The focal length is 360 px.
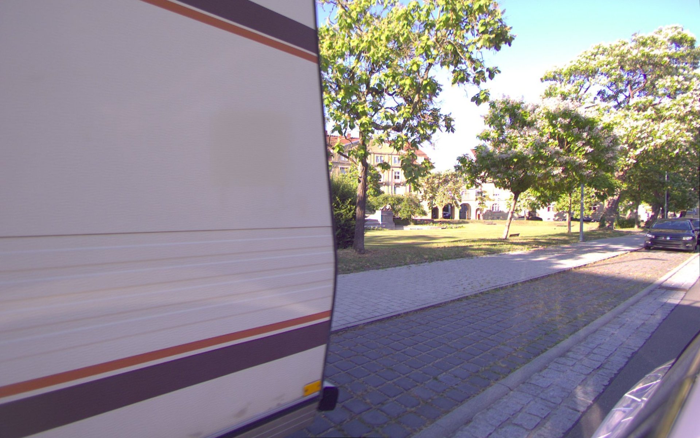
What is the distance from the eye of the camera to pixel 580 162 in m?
15.4

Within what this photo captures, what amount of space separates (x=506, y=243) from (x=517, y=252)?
1.78 metres

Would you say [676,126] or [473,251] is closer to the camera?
[473,251]

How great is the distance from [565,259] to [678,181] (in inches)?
1707

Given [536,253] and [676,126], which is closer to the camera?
[536,253]

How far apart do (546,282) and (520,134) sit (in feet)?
27.2

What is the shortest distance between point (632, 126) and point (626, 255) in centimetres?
1686

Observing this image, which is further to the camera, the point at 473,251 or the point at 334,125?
the point at 473,251

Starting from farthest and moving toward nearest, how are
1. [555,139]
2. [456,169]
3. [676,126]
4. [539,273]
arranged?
[676,126]
[456,169]
[555,139]
[539,273]

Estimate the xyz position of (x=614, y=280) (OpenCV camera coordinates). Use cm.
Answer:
(632, 148, 849)

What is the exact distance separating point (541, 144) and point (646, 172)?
107ft

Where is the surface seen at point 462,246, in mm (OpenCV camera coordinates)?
(4218, 1085, 12994)

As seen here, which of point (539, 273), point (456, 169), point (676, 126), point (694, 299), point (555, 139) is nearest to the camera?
point (694, 299)

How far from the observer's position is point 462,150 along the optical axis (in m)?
16.3

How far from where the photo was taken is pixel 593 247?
50.3 feet

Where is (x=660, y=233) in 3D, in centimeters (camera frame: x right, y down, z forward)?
(1408, 78, 1620)

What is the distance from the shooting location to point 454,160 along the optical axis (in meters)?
17.5

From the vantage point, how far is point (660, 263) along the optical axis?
37.7ft

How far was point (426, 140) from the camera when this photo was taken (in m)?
12.6

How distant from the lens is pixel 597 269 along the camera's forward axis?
9.95m

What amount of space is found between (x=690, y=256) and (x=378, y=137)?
13.5 metres

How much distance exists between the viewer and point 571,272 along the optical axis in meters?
9.48

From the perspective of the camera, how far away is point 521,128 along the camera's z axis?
48.9ft
